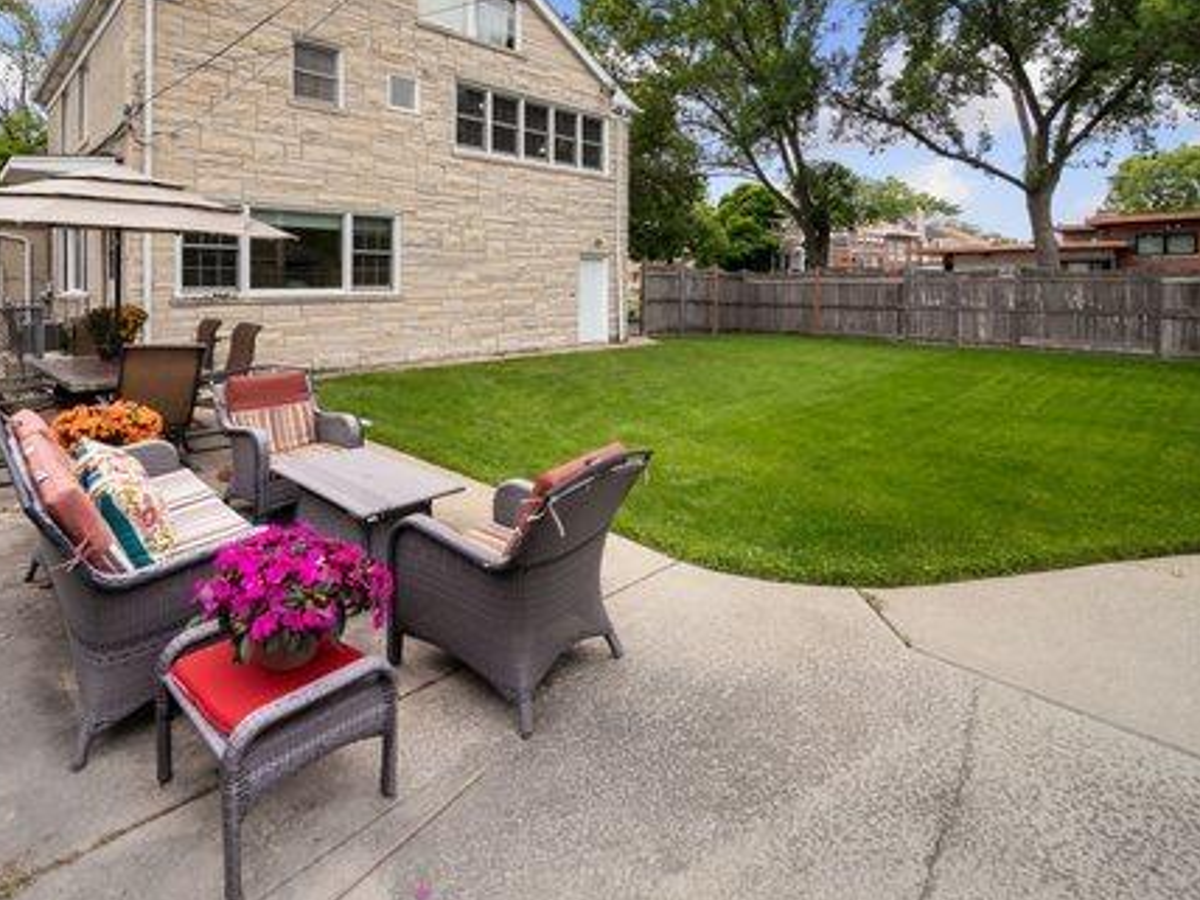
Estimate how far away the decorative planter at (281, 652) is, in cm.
251.2
